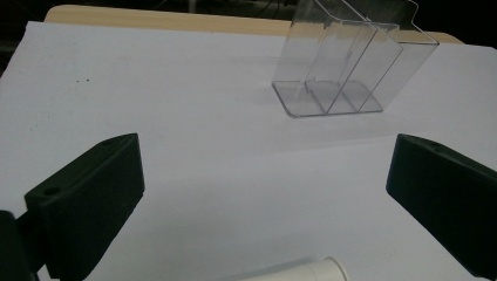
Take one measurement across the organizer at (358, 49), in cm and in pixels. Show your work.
Actual size: about 13.9 cm
Opposite edges: (280, 58), (426, 58)
Size in the image = 426 - 280 = 146 px
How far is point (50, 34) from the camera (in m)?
0.275
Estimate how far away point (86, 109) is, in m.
0.217
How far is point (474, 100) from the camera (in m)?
0.362
